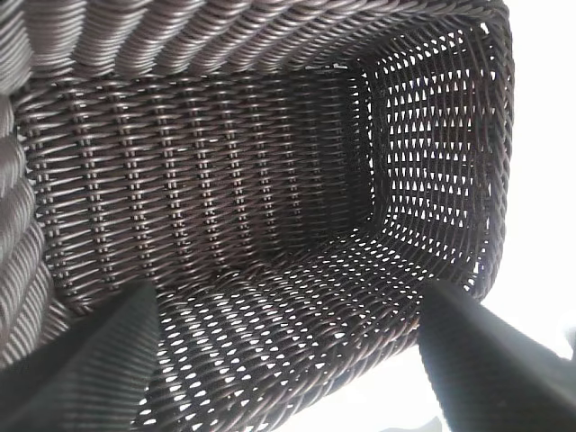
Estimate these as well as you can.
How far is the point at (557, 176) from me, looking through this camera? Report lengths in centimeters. 51.4
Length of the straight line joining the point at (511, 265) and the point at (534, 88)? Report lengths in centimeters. 18.1
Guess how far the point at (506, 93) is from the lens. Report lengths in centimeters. 27.0
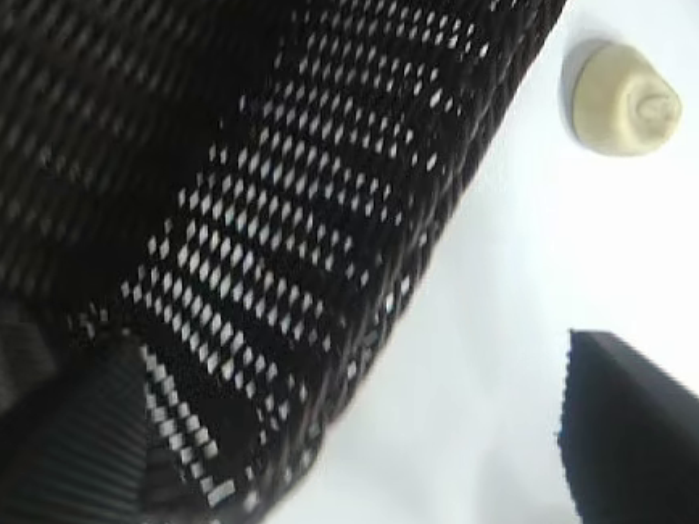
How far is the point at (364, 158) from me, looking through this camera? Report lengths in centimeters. 28.0
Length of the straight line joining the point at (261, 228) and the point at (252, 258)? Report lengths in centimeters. 1.2
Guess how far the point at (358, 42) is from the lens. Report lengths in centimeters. 30.3
